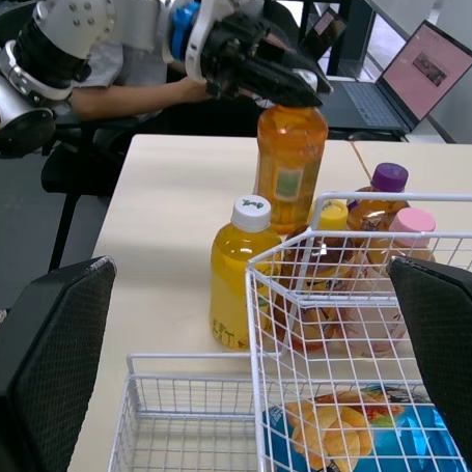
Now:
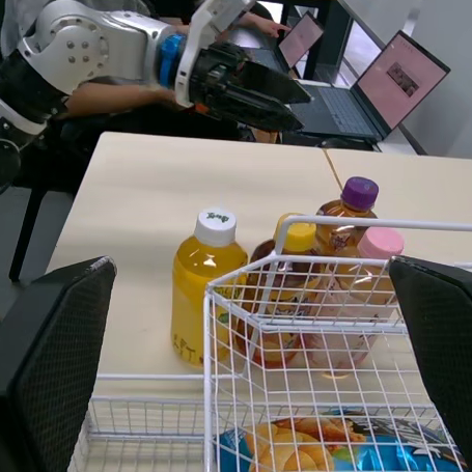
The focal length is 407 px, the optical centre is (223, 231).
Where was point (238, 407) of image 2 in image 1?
[276, 387]
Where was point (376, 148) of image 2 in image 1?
[404, 140]
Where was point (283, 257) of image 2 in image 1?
[319, 233]
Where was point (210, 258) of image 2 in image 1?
[246, 244]
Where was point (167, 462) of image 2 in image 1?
[211, 438]
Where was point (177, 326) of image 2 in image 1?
[216, 311]
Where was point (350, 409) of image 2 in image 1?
[388, 385]
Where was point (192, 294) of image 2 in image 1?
[230, 277]
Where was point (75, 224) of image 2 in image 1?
[114, 222]
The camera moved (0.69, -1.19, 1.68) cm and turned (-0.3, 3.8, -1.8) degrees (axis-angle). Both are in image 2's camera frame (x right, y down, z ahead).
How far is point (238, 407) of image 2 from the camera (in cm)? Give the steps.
Match in image 1: (276, 387)
Lens distortion: small
With the camera's turn undone = (276, 387) rotated by (0.3, -3.8, 1.8) degrees = (244, 385)
Shift in y = 385 − 407 = -22 px
Pixels from centre = 385 − 231 = 154 px
Depth = (focal length × move down − pixels from centre × move ahead) / shift = (407 × (-1.19) − 154 × 1.68) / (-22) = (-484.33 − 258.72) / (-22) = -743.05 / (-22) = 33.8 cm
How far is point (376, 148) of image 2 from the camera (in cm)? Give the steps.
Match in image 1: (404, 140)
Lens distortion: small
With the camera's turn undone = (404, 140) rotated by (0.3, -3.8, 1.8) degrees = (375, 145)
Shift in y = 145 − 148 = -3 px, too small to triangulate
Estimated depth ≈ 100.2 cm
